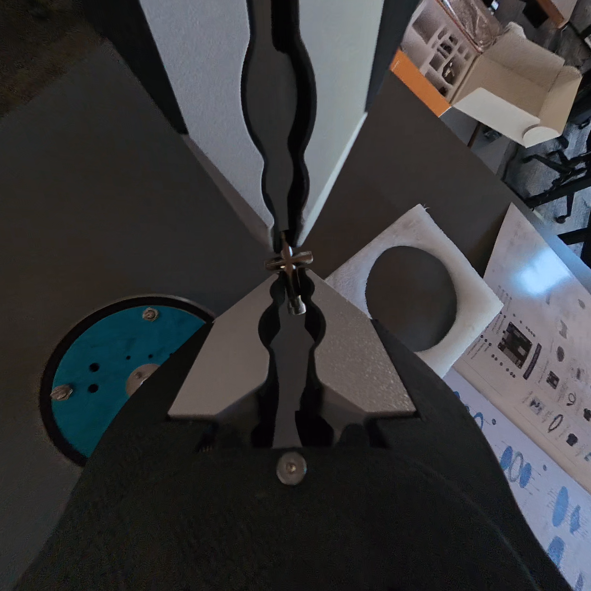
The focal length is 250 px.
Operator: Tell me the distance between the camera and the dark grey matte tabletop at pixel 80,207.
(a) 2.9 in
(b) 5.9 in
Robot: (b)
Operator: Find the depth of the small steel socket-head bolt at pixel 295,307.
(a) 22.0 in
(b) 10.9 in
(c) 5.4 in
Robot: (c)
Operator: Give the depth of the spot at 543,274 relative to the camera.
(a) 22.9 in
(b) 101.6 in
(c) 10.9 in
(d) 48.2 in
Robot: (c)
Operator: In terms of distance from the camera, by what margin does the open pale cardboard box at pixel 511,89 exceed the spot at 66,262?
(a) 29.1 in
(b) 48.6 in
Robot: (a)
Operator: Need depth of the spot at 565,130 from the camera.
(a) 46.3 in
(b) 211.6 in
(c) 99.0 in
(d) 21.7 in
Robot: (c)
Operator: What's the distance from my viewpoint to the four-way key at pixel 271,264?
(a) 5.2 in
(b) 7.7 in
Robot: (a)
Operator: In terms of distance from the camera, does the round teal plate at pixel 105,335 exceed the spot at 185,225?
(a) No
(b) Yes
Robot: (a)
